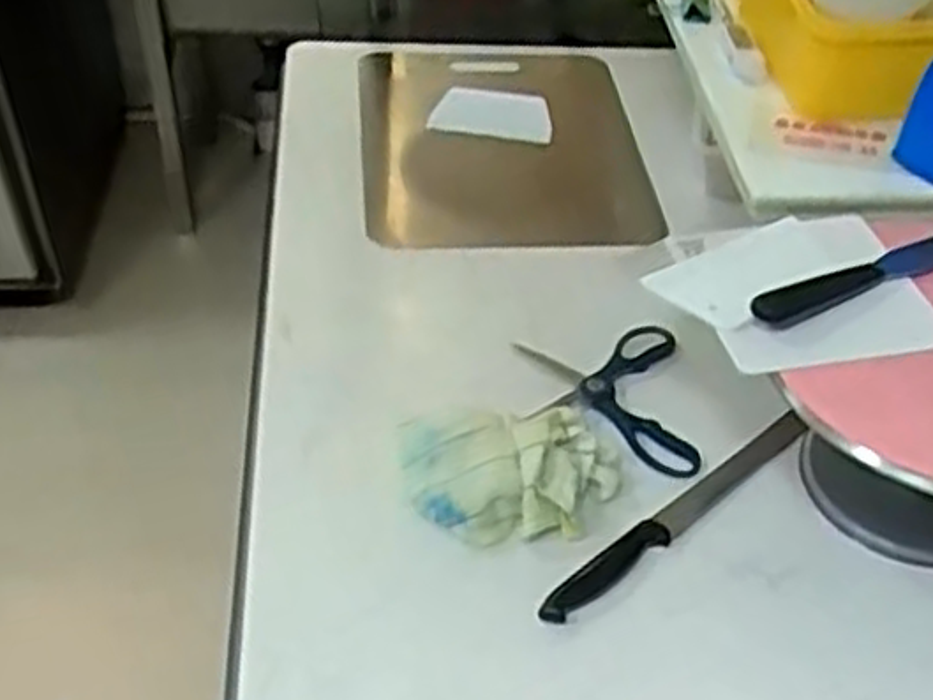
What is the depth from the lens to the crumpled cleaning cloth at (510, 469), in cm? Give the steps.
Edges: (402, 485), (623, 470)
True size across the line of sight ≈ 17.0 cm
Apparent size = √((623 − 402)² + (485 − 470)²) = 222 px
Focal length ≈ 1130 px
Depth = focal length × true size / apparent size = 1130 × 17.0 / 222 = 86.5 cm
